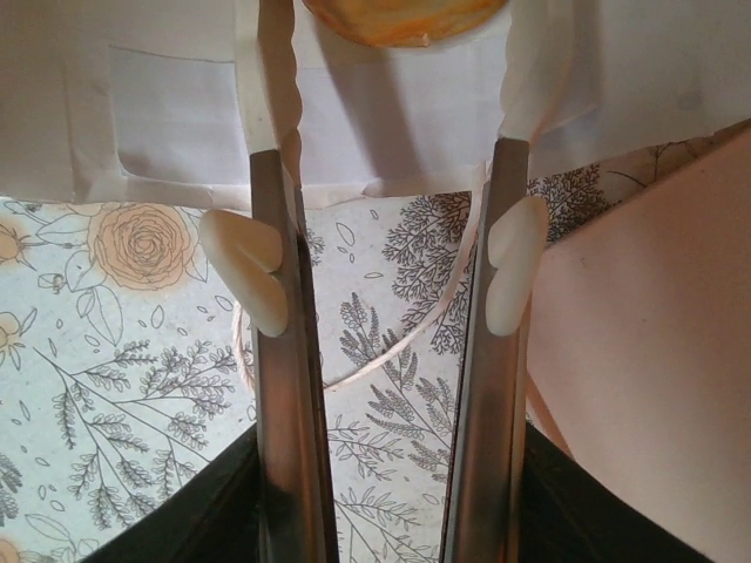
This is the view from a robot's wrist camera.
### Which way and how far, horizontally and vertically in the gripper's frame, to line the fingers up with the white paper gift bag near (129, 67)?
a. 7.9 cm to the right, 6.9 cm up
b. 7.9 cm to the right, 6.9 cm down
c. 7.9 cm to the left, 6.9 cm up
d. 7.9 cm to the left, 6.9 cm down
c.

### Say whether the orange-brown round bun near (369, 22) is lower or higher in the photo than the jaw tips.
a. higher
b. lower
a.

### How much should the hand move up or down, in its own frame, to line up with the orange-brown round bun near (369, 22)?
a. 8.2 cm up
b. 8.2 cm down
a.

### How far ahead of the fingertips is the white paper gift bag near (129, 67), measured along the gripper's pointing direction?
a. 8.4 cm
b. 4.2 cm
a.

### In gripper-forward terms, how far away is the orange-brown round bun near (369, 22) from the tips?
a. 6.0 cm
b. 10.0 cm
b.

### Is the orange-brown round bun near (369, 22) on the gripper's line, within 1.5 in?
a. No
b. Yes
a.

